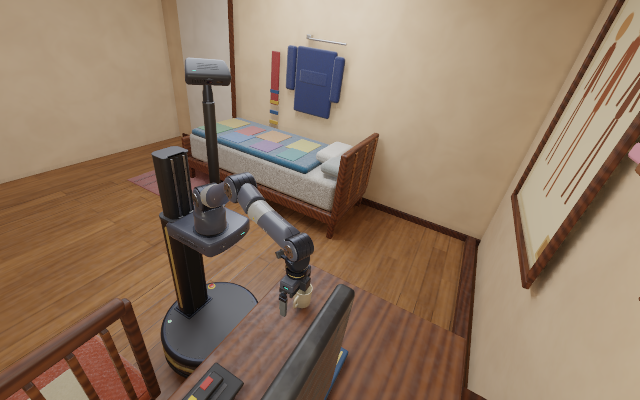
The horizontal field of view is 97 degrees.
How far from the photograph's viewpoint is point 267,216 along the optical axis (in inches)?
34.32

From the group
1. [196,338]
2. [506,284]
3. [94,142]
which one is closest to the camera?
[196,338]

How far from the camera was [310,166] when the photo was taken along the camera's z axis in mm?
2845

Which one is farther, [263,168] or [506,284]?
[263,168]

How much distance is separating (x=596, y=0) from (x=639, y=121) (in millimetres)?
1804

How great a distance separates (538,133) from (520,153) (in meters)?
0.223

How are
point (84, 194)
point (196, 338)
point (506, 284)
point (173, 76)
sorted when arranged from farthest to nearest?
point (173, 76) → point (84, 194) → point (506, 284) → point (196, 338)

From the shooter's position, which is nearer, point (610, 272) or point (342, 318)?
point (342, 318)

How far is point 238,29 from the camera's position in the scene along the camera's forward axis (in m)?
3.511

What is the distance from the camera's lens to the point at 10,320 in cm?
185.0

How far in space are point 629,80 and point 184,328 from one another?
8.266 ft

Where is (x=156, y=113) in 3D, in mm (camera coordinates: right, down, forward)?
(-2528, -1337, 4385)

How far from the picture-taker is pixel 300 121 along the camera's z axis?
142.68 inches

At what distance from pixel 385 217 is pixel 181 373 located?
2544 millimetres

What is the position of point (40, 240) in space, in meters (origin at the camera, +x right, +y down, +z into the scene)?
(-2.435, 0.353, 2.471)

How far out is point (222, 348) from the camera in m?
1.118

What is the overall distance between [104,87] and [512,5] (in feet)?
14.878

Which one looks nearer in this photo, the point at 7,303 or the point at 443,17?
the point at 7,303

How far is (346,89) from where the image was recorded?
3.171 meters

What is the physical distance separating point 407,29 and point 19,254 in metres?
3.876

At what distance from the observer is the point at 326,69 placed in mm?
3100

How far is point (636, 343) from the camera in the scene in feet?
2.442

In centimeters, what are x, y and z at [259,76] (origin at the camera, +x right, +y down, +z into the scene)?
(-77.7, -158.6, 364.2)
